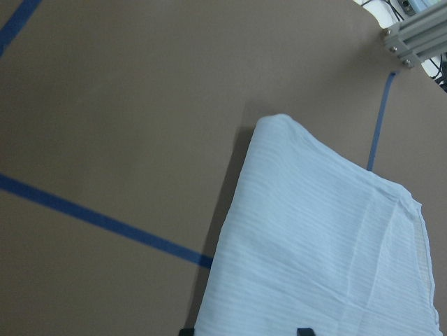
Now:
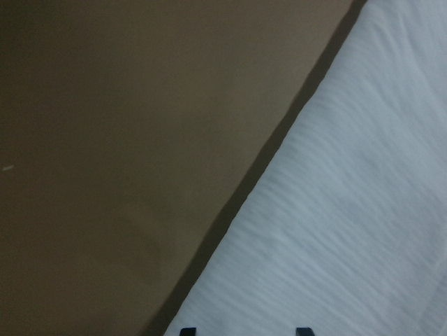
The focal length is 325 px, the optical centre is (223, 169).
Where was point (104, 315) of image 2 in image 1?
out of view
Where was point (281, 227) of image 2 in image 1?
out of view
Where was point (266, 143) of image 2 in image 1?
out of view
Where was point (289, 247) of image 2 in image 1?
out of view
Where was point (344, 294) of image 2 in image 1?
out of view
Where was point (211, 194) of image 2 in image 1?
out of view
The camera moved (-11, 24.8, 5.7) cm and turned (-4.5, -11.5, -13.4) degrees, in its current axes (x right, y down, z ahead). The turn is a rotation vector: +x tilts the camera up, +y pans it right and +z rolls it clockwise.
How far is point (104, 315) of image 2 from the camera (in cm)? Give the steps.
Match in image 1: out of view, so can't triangulate
Depth ~ 18.0 cm
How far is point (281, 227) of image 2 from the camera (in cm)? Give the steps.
Match in image 1: out of view, so can't triangulate
Depth ~ 20.8 cm
